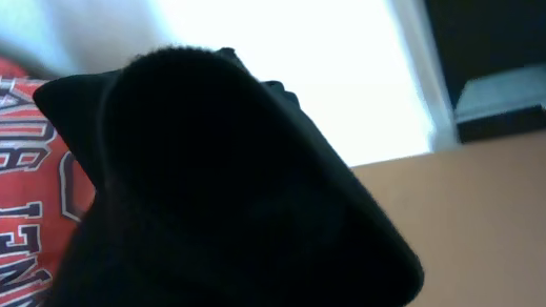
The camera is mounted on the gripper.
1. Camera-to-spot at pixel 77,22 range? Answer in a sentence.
The range from the camera to the spot at pixel 77,22 is 10.3 inches.
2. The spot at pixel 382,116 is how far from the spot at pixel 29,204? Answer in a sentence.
The distance from the spot at pixel 29,204 to the spot at pixel 382,116 is 13.6 inches.
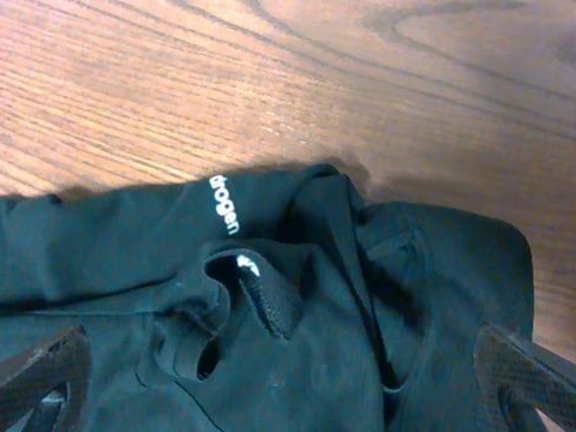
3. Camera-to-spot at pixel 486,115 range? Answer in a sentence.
The range from the camera to the spot at pixel 486,115 is 11.1 inches.
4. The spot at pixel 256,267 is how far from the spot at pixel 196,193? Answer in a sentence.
The distance from the spot at pixel 196,193 to the spot at pixel 256,267 is 3.1 inches.
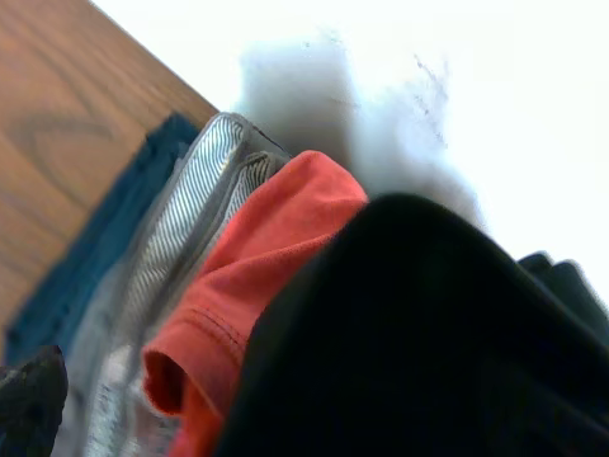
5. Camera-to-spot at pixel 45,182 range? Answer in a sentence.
The range from the camera to the spot at pixel 45,182 is 8.7 inches.
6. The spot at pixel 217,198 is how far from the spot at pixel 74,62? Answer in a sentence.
The distance from the spot at pixel 74,62 to the spot at pixel 217,198 is 5.7 inches.
